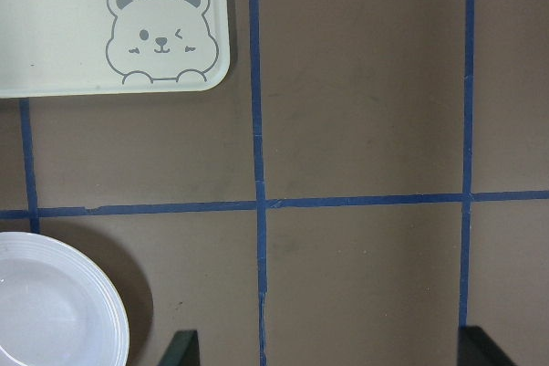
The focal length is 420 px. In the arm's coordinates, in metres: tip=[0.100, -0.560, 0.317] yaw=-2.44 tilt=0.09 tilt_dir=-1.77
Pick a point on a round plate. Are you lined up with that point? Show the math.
Round plate: at (64, 321)
Going straight down, the gripper lands at: (284, 220)
Offset right in the picture ≈ -0.248 m
Offset up in the picture ≈ -0.106 m
Picture right, in the arm's axes = (cos(yaw), sin(yaw)) = (cos(-2.44), sin(-2.44)) = (-0.764, -0.645)
Picture up, in the arm's axes = (-sin(yaw), cos(yaw)) = (0.645, -0.764)
Move = offset right · picture right + offset up · picture up = -0.248 · (-0.764, -0.645) + (-0.106) · (0.645, -0.764) = (0.121, 0.241) m
Target = tip + move = (0.100, -0.560) + (0.121, 0.241) = (0.221, -0.319) m
Distance to move = √(0.121² + 0.241²) = 0.270 m
Lined up (within 0.02 m)? 0.270 ≥ 0.02, so no
